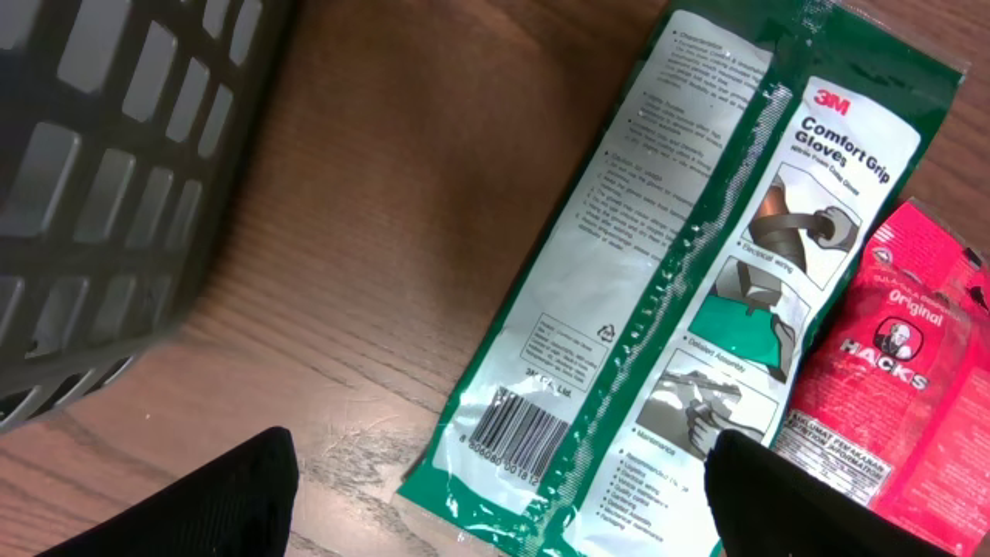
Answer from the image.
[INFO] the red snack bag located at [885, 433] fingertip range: 20.3 cm
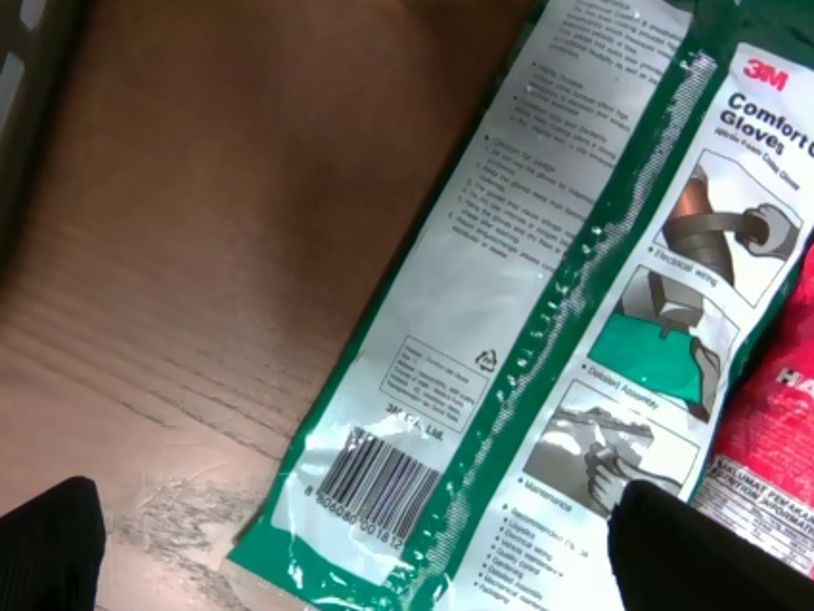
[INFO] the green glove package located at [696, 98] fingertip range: 21.1 cm
